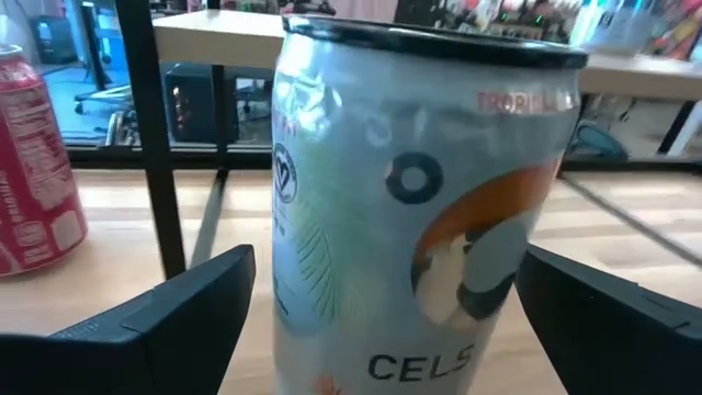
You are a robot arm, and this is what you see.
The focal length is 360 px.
How far back from the lens is the can seen at [417, 209]?
Approximately 5.3 cm.

